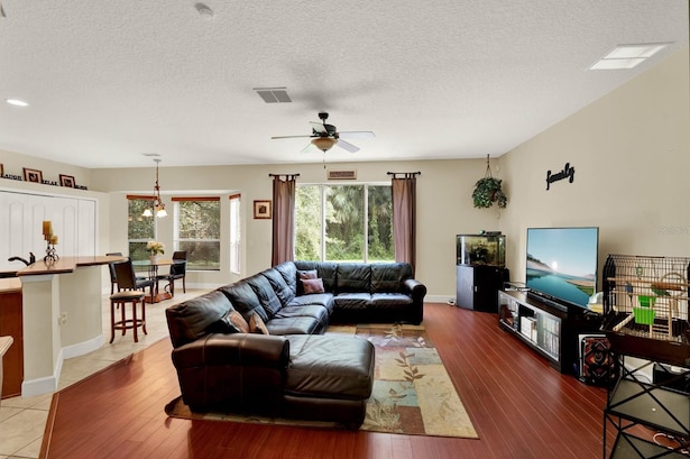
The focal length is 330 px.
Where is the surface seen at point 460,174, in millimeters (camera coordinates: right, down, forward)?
(2143, -1020, 6193)

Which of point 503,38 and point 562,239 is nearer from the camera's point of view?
point 503,38

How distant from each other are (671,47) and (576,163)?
1480 mm

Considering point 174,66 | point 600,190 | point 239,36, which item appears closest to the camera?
point 239,36

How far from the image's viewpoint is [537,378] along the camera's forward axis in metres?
3.12

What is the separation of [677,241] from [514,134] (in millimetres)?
2529

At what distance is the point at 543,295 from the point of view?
4015 mm

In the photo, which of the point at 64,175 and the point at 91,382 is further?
the point at 64,175

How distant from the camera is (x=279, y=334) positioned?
10.4 ft

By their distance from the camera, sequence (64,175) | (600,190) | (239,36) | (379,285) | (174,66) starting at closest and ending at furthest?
(239,36)
(174,66)
(600,190)
(379,285)
(64,175)

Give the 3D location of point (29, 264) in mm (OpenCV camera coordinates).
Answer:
(-3265, 361, 3378)

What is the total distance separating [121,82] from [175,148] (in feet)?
8.14

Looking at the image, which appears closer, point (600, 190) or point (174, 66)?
point (174, 66)

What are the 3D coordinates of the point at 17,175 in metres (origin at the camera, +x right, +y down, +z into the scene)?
(-5.56, -0.91, 5.54)

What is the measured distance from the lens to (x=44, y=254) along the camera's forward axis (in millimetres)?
5675

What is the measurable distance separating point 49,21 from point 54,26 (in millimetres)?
42

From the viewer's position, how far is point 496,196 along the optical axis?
5.76 meters

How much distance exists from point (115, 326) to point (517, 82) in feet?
17.2

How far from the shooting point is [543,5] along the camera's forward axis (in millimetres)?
2003

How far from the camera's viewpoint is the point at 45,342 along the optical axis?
2.88 meters

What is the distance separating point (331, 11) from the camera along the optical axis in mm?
2054

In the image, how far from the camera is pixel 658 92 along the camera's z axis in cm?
271

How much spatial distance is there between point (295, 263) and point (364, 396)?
132 inches
